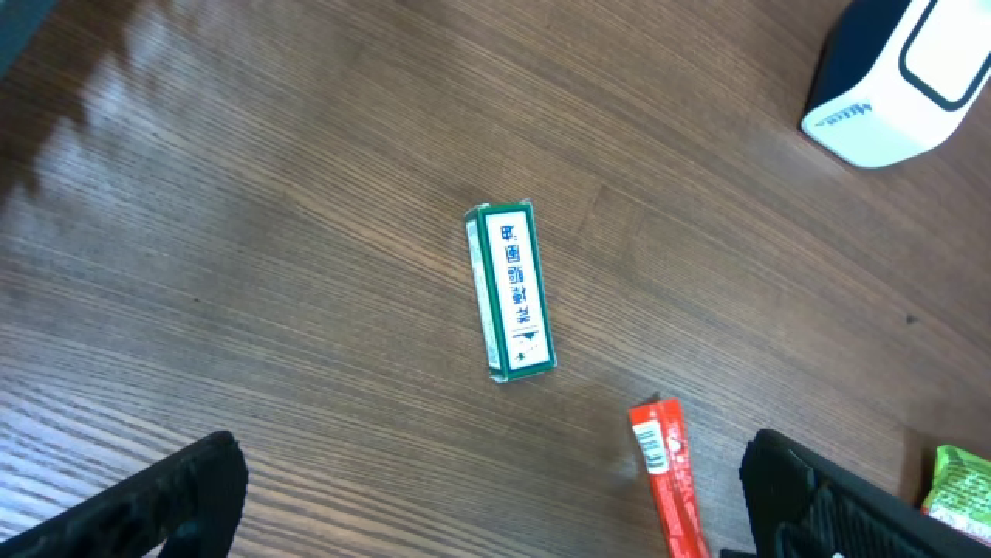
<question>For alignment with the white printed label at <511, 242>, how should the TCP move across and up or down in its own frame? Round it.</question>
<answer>1 centimeter right, 3 centimeters down</answer>
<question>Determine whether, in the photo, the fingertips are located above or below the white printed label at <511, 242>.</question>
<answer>below</answer>
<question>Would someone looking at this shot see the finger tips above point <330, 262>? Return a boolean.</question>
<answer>false</answer>
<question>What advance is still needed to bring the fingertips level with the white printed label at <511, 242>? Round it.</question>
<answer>18 centimeters</answer>
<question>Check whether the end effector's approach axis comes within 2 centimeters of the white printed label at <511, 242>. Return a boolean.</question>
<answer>false</answer>
